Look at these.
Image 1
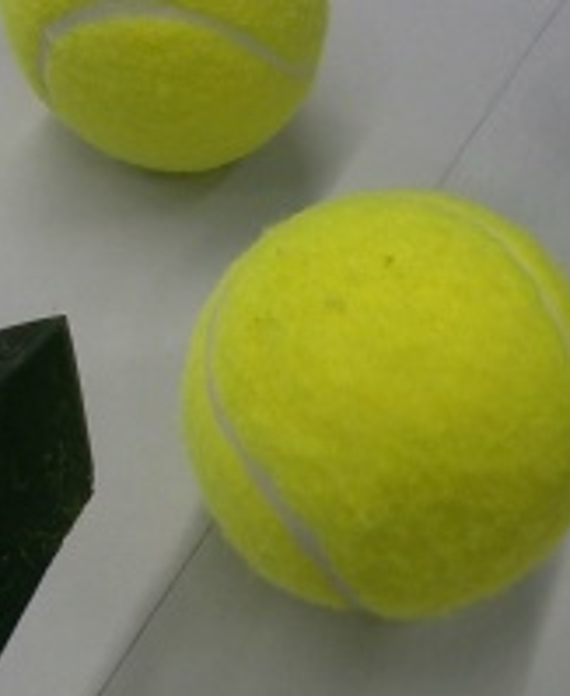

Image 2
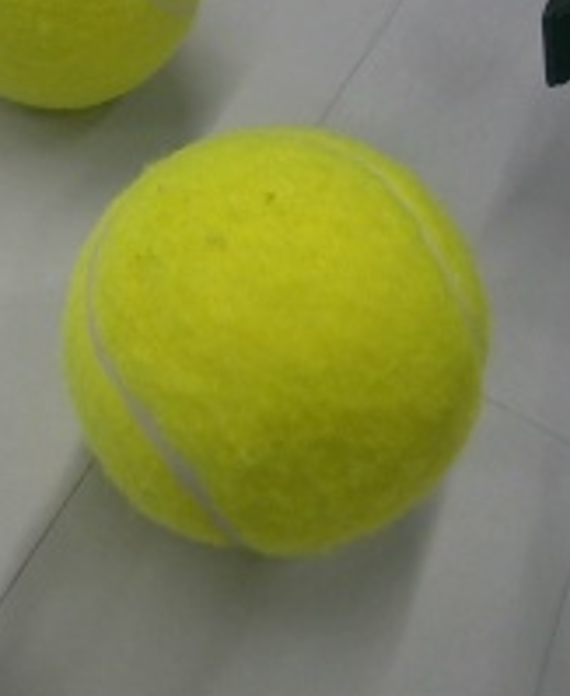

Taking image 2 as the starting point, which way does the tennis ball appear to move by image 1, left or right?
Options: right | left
right
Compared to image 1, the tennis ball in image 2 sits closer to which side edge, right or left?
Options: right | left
left
